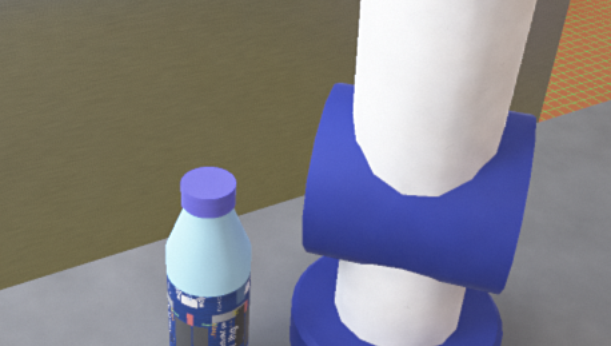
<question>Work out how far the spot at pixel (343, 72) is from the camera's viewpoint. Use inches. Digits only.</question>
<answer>42.3</answer>
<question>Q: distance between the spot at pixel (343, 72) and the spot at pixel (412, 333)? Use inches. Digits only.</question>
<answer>24.6</answer>
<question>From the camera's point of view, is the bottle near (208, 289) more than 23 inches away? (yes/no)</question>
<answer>No.</answer>
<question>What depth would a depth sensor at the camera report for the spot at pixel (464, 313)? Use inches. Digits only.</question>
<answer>21.0</answer>
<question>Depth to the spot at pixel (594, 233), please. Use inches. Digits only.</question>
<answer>26.4</answer>
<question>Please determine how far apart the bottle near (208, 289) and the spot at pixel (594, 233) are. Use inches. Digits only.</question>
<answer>14.3</answer>
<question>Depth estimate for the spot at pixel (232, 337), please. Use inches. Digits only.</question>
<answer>18.7</answer>
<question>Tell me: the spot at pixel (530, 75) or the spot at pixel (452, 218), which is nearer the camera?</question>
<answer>spot at pixel (452, 218)</answer>
